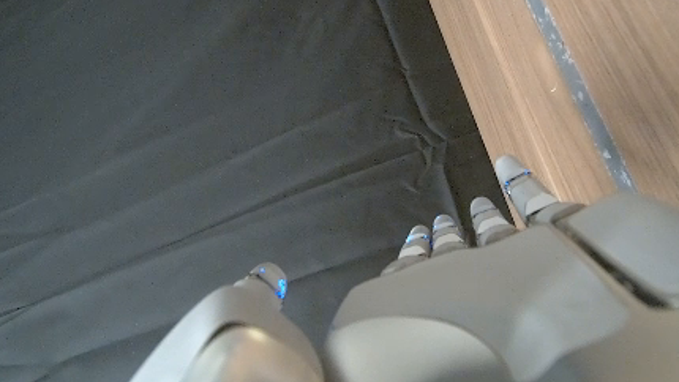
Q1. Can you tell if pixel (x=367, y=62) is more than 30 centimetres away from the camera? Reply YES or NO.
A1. YES.

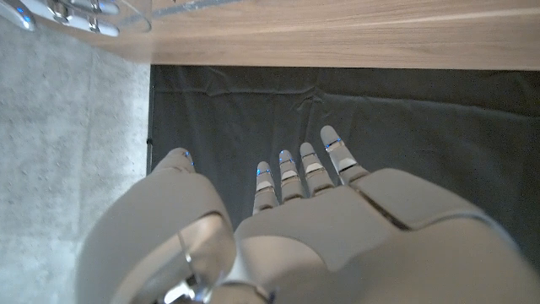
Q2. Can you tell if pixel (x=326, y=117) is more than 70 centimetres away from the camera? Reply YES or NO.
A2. NO.

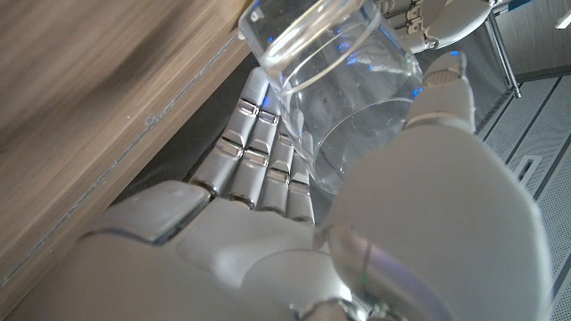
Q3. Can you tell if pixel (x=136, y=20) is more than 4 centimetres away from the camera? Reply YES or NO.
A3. YES.

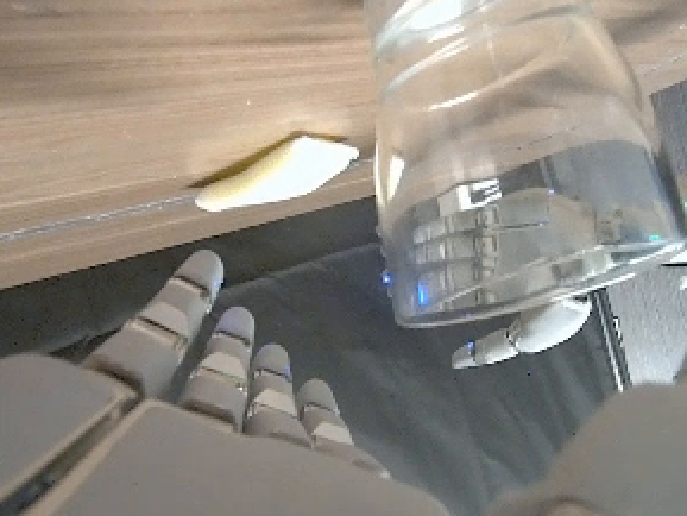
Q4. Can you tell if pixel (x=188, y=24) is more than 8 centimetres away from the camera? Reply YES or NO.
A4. YES.

